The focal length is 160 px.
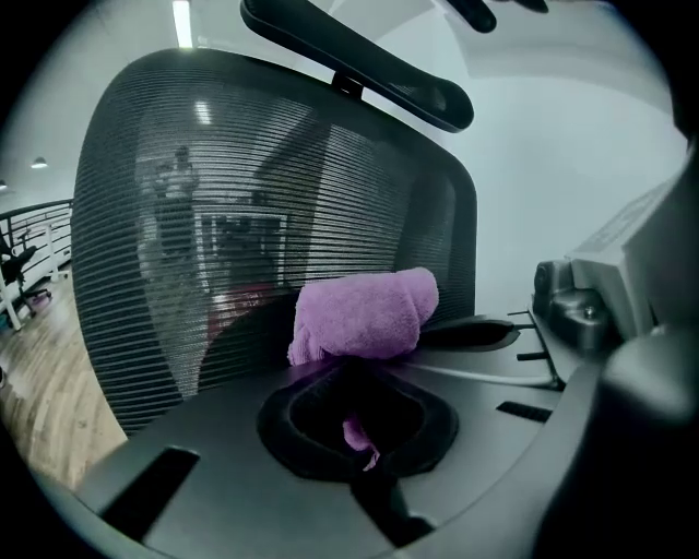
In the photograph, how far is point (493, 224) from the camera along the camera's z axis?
325 millimetres

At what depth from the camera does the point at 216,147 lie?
0.079m

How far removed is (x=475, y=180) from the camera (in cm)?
33.3
